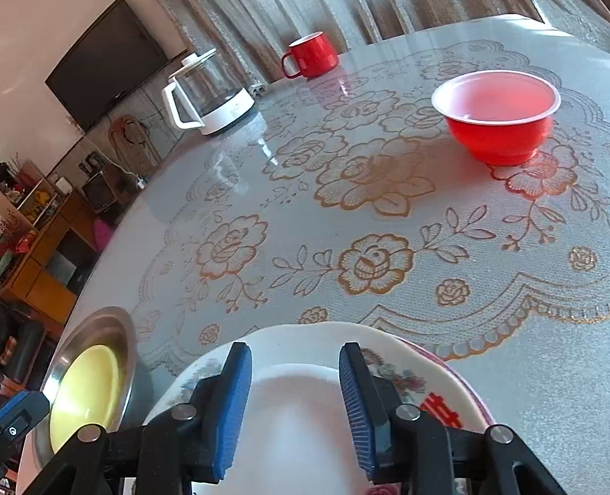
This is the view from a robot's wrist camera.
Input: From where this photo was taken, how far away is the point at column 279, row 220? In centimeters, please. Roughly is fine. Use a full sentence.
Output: From where the picture was taken, the point at column 279, row 220 is about 31 cm away.
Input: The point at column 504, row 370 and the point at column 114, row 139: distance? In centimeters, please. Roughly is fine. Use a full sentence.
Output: The Euclidean distance from the point at column 504, row 370 to the point at column 114, row 139 measures 262 cm.
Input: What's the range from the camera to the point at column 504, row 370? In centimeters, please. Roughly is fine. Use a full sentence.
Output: Looking through the camera, the point at column 504, row 370 is about 13 cm away.
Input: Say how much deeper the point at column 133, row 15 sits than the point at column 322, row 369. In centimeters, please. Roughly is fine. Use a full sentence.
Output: The front-to-back separation from the point at column 322, row 369 back to the point at column 133, row 15 is 125 cm.
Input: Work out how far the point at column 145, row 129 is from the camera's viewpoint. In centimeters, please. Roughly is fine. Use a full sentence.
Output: The image puts the point at column 145, row 129 at a depth of 203 cm.
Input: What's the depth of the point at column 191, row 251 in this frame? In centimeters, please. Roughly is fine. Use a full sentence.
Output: The point at column 191, row 251 sits 35 cm from the camera.
